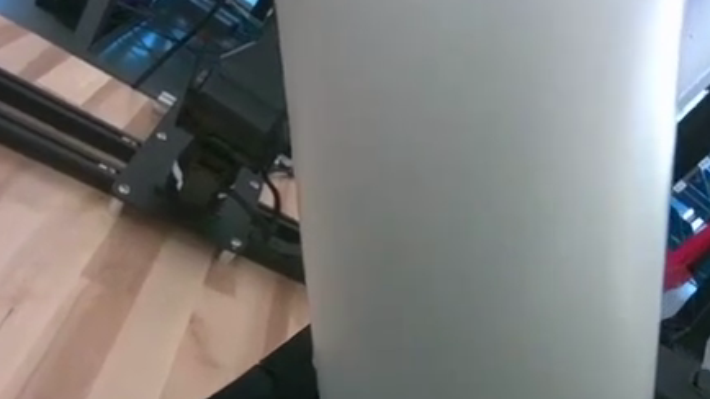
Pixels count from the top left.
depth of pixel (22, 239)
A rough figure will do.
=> around 428 mm
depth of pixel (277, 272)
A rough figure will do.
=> around 558 mm
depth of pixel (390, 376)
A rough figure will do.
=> around 60 mm
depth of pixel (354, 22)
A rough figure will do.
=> around 55 mm
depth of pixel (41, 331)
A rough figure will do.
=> around 383 mm
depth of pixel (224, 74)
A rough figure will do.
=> around 455 mm
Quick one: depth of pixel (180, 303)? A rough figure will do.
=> around 463 mm
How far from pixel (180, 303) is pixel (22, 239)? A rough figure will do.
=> around 122 mm
